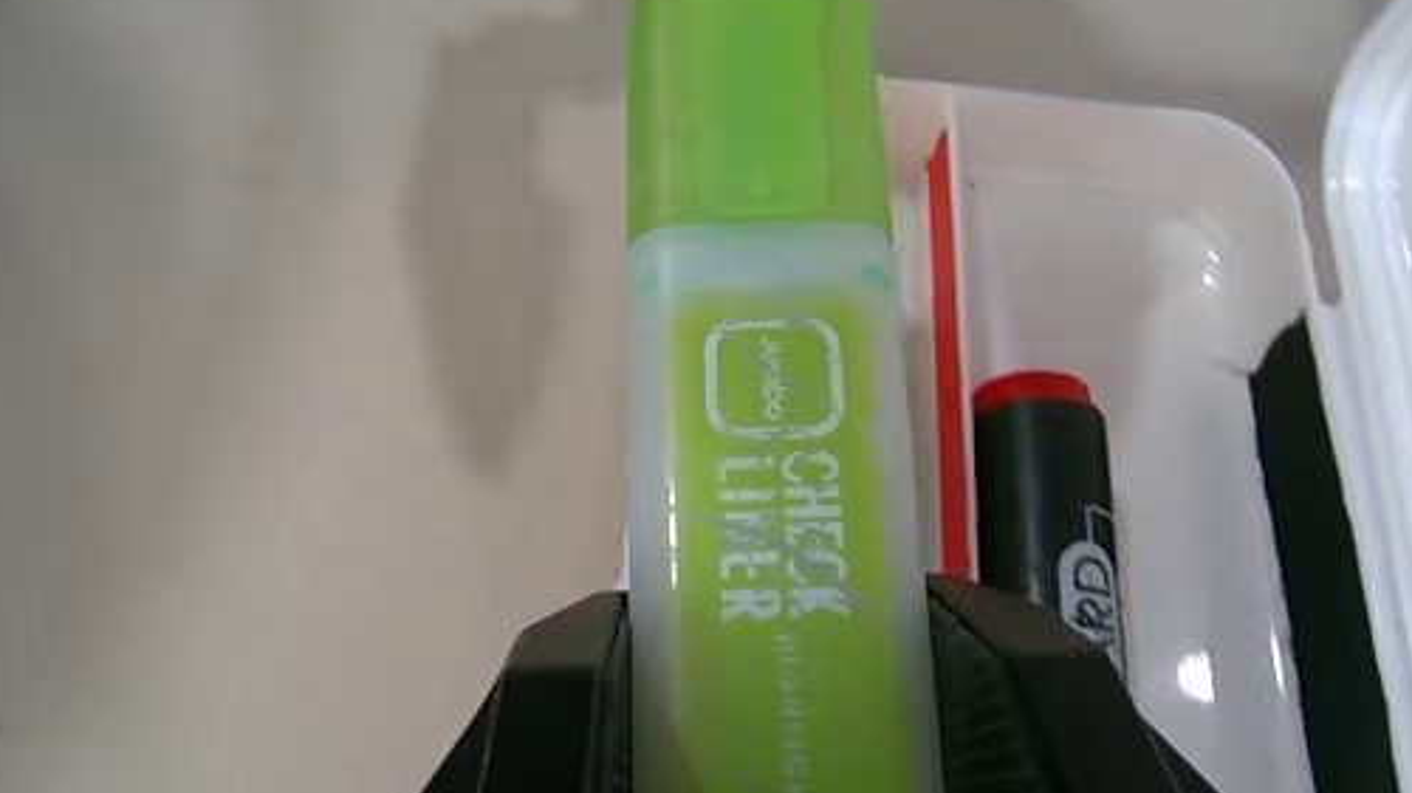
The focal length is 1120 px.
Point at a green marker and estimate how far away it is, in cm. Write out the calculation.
Pixel: (766, 551)
Opposite edges: (631, 570), (919, 567)
Span in the image = sqrt((919 - 631)^2 + (570 - 567)^2) = 288 px
Actual span: about 2.3 cm
Depth = focal length * actual span / span in the image = 1120 * 2.3 / 288 = 8.9 cm
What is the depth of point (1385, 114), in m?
0.136
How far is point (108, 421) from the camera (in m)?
0.154
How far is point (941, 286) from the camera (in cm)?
14.7
